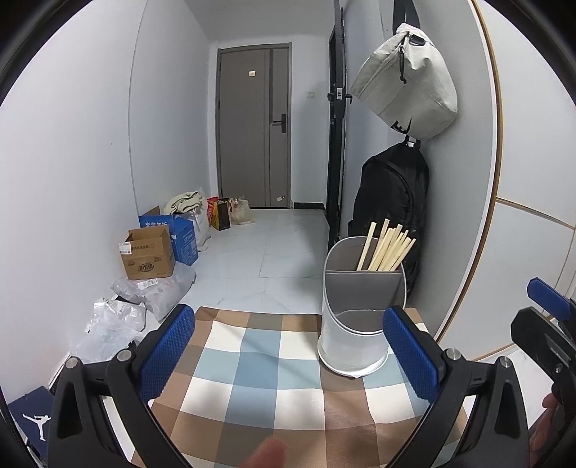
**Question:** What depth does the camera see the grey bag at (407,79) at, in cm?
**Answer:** 29 cm

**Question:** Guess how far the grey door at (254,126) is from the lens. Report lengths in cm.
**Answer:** 219 cm

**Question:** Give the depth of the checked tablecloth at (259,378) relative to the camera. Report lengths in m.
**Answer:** 0.28 m

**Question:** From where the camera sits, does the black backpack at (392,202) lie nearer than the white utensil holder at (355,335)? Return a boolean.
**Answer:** false

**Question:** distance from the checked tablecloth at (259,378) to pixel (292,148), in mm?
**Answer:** 2362 mm

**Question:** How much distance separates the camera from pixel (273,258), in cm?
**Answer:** 149 cm

